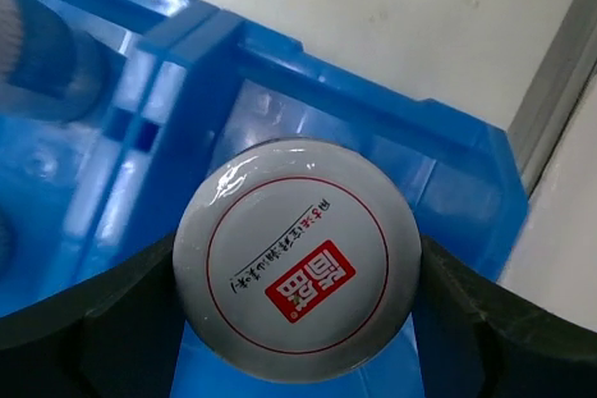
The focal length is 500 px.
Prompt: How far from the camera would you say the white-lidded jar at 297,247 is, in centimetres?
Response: That's 11.7 cm.

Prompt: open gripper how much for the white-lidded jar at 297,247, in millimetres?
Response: Looks like 58 mm.

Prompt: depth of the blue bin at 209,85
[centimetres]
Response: Estimated at 22.0 cm.

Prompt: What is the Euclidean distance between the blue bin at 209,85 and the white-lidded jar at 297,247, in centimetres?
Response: Estimated: 12.6 cm.

